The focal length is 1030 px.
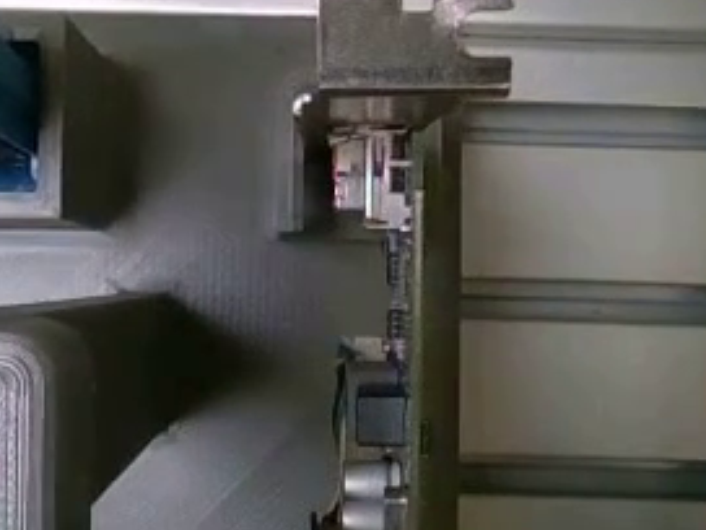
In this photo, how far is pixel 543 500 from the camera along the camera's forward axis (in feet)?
0.76

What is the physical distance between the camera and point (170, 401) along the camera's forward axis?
0.703ft

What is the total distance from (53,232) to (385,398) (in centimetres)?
10.5

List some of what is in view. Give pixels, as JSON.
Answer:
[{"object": "edge-standing gpu", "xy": [403, 409]}]

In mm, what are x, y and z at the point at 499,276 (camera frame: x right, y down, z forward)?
(32, 3, 232)

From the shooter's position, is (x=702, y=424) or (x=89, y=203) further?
(x=702, y=424)

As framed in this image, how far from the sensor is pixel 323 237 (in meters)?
0.22

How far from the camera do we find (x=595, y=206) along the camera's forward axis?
23.2cm

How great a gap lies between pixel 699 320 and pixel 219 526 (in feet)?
0.38

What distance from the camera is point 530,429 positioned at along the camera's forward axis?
0.23m

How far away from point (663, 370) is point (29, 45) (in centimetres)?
15.1

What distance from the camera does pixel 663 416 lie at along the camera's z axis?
232mm

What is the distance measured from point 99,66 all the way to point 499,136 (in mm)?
89

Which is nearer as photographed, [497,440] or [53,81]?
[53,81]

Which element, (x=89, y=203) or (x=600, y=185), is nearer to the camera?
(x=89, y=203)

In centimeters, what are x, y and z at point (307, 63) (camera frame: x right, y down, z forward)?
(-1.0, -4.4, 22.6)

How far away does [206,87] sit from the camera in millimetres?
224

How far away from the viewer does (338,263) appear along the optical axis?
224mm
